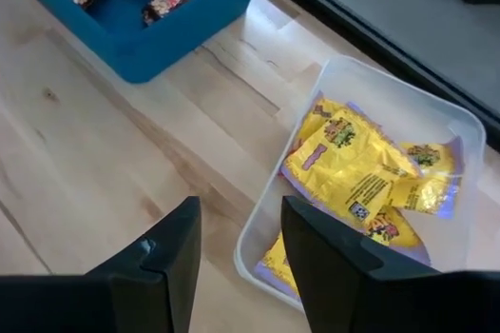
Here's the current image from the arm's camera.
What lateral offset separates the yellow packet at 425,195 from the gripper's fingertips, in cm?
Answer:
Right: 13.3 cm
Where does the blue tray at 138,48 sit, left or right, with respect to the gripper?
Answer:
Left
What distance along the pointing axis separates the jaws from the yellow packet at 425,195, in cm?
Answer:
9.8 cm
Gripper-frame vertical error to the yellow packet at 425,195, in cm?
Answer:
Down: 4.4 cm
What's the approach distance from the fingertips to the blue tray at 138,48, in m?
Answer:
0.163 m
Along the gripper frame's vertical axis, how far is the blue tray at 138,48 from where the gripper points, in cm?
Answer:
Up: 5.2 cm
